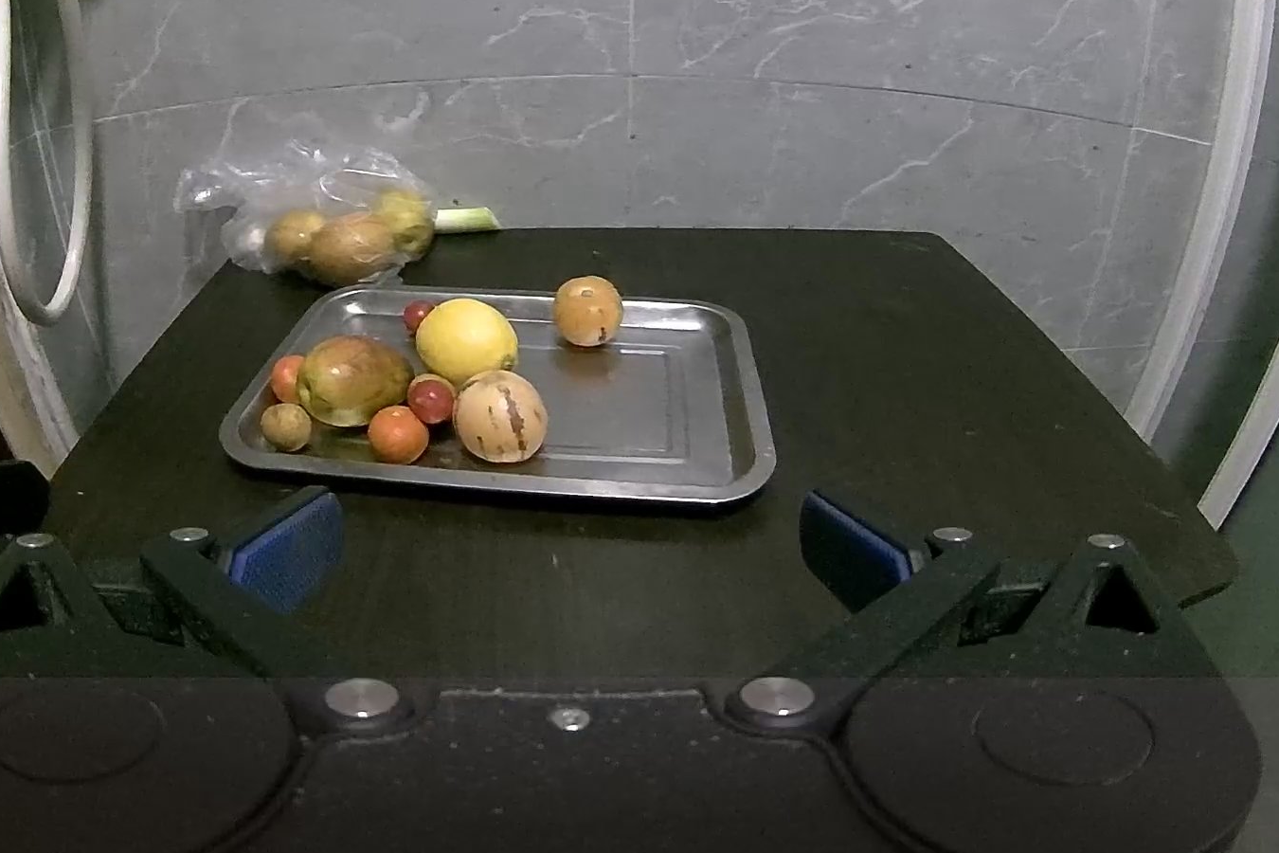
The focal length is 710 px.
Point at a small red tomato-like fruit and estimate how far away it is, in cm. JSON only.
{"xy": [397, 437], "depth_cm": 35.8}
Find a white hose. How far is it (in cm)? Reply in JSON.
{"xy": [81, 95], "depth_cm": 51.3}
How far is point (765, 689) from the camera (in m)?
0.057
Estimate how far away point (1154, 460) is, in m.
0.349
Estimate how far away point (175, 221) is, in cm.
63.6
